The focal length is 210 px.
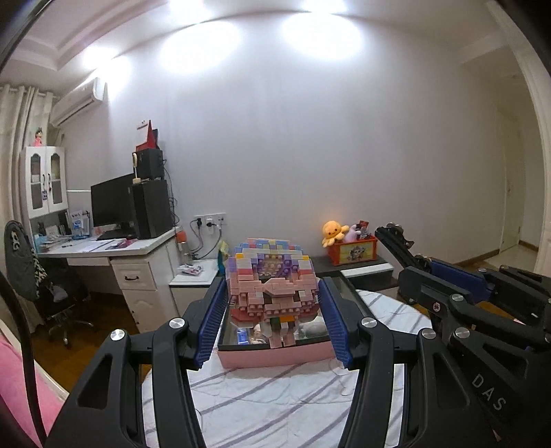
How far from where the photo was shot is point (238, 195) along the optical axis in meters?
1.465

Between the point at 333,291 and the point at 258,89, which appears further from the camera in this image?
the point at 258,89

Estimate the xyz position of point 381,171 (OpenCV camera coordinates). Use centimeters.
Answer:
(85.5, -42.6, 143.4)

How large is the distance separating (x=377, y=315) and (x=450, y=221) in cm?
192.3

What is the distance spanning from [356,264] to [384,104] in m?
1.278

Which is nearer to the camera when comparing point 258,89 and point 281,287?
point 281,287

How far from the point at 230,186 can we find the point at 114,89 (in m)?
1.551

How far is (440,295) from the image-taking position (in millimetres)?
81

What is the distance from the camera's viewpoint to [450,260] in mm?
1608

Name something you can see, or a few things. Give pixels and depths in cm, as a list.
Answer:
- pink box [275,356]: 29.7 cm

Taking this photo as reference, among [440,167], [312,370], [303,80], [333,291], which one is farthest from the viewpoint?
[440,167]

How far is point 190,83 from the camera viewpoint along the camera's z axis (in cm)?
128.3

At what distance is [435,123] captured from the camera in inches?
52.57

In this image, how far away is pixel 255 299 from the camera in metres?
0.097

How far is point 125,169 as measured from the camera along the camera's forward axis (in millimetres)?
1408

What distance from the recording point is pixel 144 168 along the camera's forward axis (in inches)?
45.18

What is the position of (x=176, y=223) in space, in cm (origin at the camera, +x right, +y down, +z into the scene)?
(-70.7, -2.6, 149.8)

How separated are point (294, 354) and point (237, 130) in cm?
141.3
